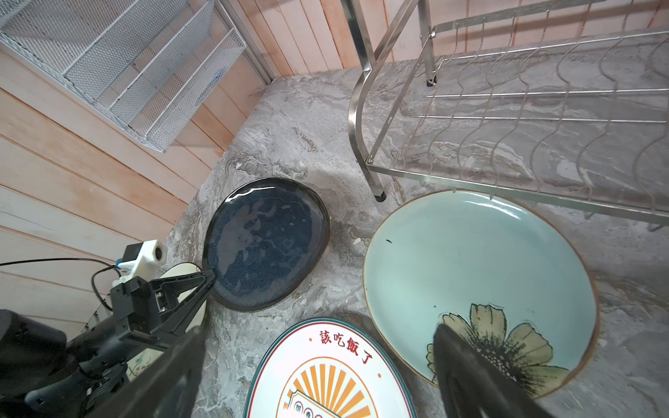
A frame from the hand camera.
| point (471,361) observed depth | 7.6 cm |
| point (223,249) observed depth | 34.4 cm |
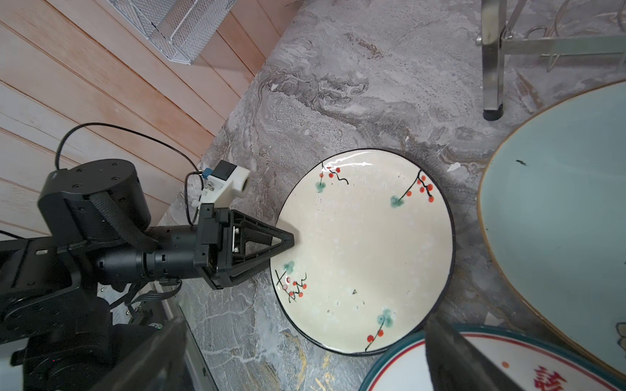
| point (99,277) observed depth | 23.4 cm |
| point (313,218) observed depth | 31.0 cm |
